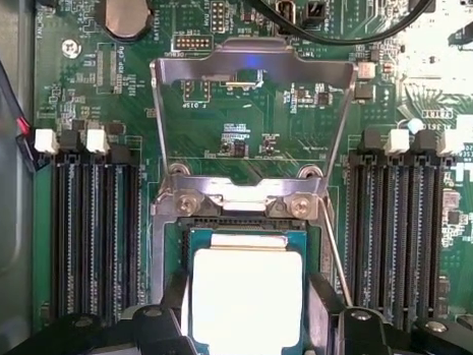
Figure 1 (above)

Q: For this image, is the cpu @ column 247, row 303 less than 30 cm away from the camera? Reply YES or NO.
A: YES
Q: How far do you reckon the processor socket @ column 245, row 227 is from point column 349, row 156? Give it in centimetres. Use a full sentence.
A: In the real scene, the processor socket @ column 245, row 227 and point column 349, row 156 are separated by 5.3 cm, point to point.
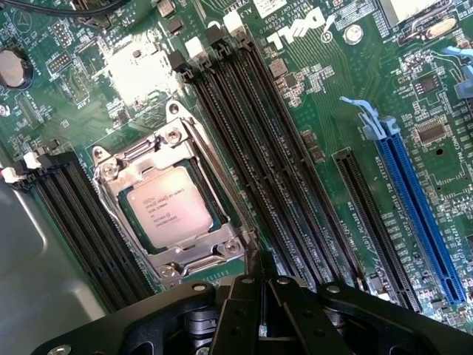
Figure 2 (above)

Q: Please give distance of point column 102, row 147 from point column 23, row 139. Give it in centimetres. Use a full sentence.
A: distance from point column 102, row 147 to point column 23, row 139 is roughly 5.9 cm
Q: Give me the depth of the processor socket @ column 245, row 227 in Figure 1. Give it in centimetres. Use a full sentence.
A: The processor socket @ column 245, row 227 in Figure 1 is at a depth of 16.5 cm.
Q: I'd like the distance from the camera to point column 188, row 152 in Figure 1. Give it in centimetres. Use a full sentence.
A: As far as I can tell, point column 188, row 152 in Figure 1 is 17.1 cm from the camera.
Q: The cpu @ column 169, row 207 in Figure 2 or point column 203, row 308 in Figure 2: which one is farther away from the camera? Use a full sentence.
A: Of the cpu @ column 169, row 207 in Figure 2 and point column 203, row 308 in Figure 2, the one with the larger depth is the cpu @ column 169, row 207 in Figure 2.
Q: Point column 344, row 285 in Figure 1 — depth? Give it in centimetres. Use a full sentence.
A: The estimated depth of point column 344, row 285 in Figure 1 from the camera is 17.0 cm.
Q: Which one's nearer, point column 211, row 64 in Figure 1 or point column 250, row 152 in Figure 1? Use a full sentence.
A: Of point column 211, row 64 in Figure 1 and point column 250, row 152 in Figure 1, the shallower in depth is point column 211, row 64 in Figure 1.
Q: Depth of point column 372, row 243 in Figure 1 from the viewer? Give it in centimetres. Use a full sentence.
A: In camera coordinates, point column 372, row 243 in Figure 1 has a depth of 17.0 cm.
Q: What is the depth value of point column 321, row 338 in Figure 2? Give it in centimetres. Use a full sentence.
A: The distance between the lens and point column 321, row 338 in Figure 2 is 7.3 cm.
